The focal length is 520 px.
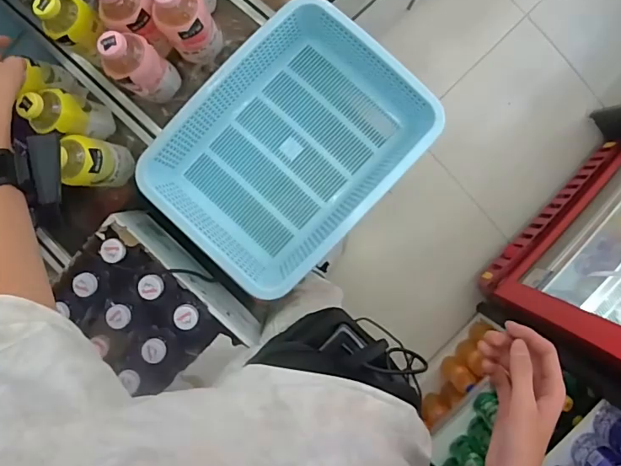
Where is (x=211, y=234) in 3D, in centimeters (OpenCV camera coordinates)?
(-12.9, 0.1, 66.9)

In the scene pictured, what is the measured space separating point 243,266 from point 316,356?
0.189 meters

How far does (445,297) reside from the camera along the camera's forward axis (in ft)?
5.003

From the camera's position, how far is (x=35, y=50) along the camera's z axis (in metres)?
0.846

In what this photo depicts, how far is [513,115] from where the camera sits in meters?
1.500

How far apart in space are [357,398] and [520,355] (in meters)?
0.165

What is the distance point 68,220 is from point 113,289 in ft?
0.680

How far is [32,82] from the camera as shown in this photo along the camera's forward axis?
0.552 metres

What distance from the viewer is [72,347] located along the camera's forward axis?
0.314 metres

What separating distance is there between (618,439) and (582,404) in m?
0.183

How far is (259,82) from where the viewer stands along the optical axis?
0.713 metres

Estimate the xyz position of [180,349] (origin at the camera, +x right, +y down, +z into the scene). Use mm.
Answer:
(-179, 159, 684)

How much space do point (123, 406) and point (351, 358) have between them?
300 mm

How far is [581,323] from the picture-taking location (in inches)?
36.11

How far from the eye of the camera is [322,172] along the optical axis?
72.7 cm

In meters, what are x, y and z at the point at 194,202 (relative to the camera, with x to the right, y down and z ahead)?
(-0.157, -0.043, 0.692)

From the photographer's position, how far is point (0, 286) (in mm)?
375
